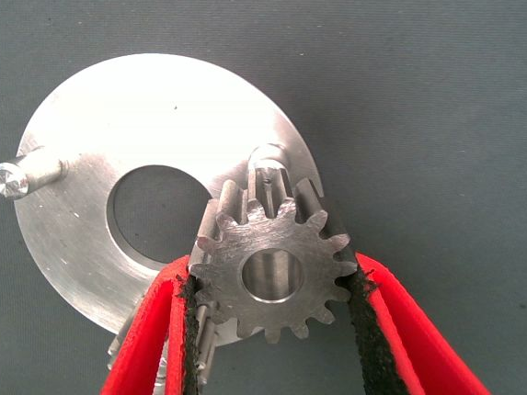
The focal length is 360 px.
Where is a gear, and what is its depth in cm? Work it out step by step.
Location: (266, 262)
Opposite edges: (221, 194), (306, 318)
Apparent size = sqrt((306 - 221)^2 + (318 - 194)^2) = 150 px
Physical size: about 3.8 cm
Depth = focal length * physical size / apparent size = 360 * 3.8 / 150 = 9.1 cm
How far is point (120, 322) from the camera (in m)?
0.165
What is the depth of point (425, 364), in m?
0.065
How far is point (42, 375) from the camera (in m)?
0.189
